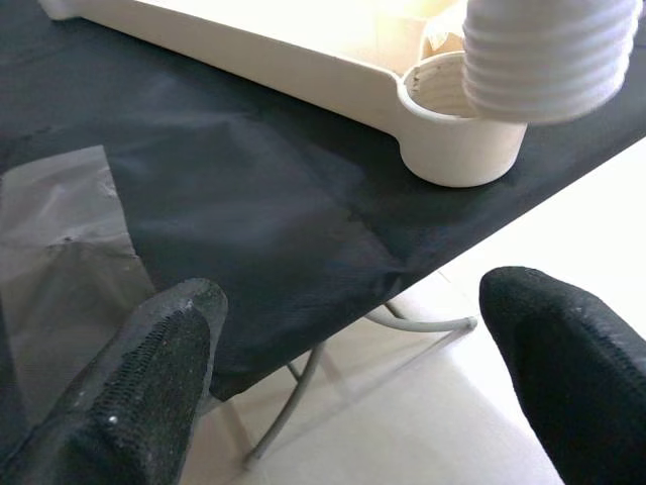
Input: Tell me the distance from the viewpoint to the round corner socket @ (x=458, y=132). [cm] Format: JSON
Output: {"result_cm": 16.7}
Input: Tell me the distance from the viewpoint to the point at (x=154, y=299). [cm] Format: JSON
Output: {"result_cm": 8.0}
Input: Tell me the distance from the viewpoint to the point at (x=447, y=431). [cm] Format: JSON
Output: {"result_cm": 74.8}
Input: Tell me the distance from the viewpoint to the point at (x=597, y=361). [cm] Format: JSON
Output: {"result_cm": 6.4}
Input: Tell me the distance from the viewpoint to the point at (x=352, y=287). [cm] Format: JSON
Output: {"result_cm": 17.0}
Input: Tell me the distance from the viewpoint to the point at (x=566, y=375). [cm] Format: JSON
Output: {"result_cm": 7.0}
